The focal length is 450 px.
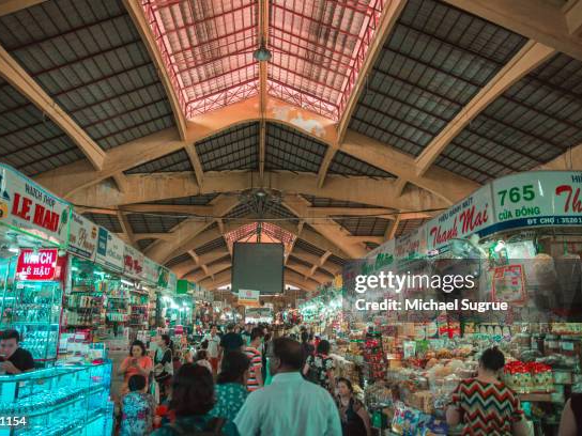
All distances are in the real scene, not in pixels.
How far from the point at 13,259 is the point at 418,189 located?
11.2 meters

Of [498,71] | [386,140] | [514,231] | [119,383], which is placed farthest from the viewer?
[386,140]

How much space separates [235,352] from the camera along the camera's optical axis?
307 centimetres

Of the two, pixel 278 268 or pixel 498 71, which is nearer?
pixel 498 71

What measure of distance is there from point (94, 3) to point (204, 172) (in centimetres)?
857

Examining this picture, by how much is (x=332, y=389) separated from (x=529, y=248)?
3.08m

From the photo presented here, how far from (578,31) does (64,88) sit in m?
8.77

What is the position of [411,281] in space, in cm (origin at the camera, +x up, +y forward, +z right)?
(-130, 914, 245)

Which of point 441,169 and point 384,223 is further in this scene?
point 384,223

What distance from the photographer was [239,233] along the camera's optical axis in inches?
1029

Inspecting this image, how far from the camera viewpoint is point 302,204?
58.6ft

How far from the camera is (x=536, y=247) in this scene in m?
5.58

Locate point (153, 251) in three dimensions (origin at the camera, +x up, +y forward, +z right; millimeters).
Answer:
(-1530, 20210, -6246)

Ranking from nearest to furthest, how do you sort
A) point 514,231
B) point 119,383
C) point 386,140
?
point 514,231
point 119,383
point 386,140

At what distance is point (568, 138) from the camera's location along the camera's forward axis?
8.70 meters

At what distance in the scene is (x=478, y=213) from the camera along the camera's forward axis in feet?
18.6

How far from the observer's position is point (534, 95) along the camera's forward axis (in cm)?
807

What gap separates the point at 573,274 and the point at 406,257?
3309mm

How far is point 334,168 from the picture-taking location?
573 inches

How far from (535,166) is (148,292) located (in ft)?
39.9

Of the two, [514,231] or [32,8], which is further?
[32,8]

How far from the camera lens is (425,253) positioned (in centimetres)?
777

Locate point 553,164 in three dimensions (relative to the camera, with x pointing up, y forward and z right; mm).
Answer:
(1141, 9540, 5544)
